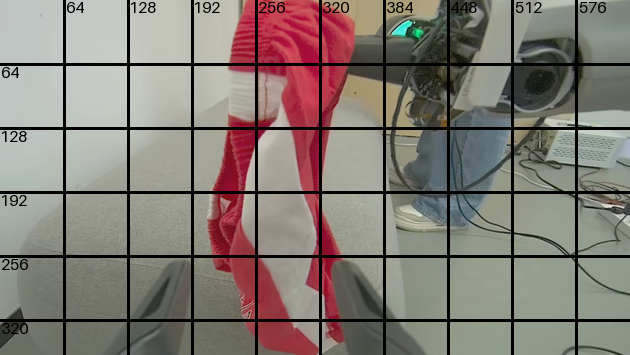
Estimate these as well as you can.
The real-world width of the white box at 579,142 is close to 0.22 m.
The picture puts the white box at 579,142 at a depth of 1.68 m.
